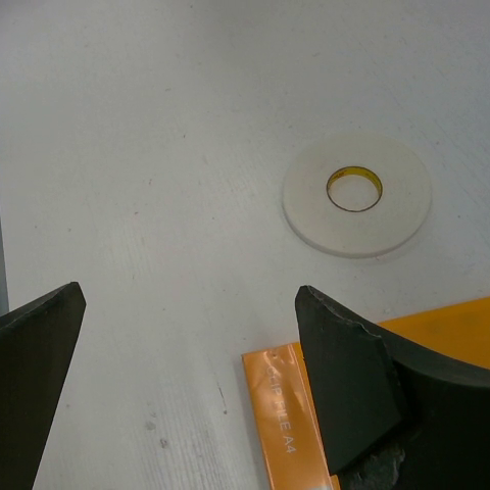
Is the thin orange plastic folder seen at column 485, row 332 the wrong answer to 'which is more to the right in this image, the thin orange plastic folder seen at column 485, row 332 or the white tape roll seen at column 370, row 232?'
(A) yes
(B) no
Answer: (B) no
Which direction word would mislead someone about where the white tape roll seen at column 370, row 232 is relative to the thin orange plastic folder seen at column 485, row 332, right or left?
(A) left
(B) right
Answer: (B) right
